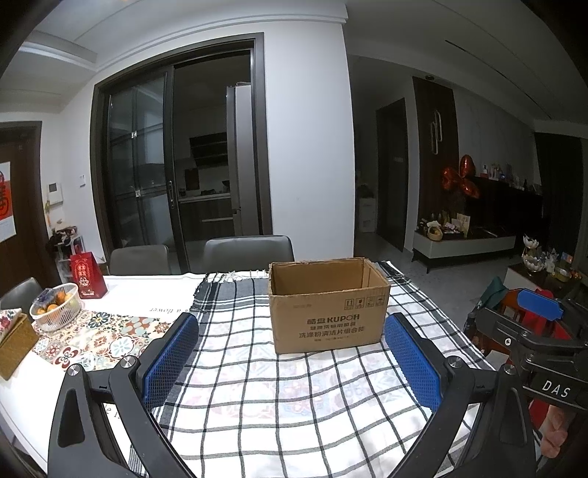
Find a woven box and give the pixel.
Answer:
(15, 342)

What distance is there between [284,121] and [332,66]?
57.8cm

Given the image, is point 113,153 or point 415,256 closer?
point 113,153

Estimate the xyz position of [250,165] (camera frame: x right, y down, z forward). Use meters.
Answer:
(-0.292, -0.607, 1.531)

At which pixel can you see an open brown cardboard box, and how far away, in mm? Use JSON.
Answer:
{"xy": [327, 305], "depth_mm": 402}

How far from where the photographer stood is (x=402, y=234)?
2849 mm

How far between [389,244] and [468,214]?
1293 mm

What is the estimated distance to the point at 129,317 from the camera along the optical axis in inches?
21.60

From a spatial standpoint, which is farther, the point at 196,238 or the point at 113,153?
the point at 196,238

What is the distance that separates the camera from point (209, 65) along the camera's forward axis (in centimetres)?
206.6

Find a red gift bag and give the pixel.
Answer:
(87, 274)

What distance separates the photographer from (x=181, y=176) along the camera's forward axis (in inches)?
139.08

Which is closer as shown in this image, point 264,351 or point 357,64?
point 264,351

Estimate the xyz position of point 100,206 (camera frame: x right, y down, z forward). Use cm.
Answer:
(-168.4, -38.4, 143.3)

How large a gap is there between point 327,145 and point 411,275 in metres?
1.670

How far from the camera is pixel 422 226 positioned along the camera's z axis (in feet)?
7.646

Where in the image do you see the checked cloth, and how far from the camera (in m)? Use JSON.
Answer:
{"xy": [279, 397], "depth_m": 0.341}

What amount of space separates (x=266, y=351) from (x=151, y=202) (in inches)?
65.49

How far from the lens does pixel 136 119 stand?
1.297 meters

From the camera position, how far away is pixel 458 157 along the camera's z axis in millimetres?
2128

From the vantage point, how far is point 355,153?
57.02 inches
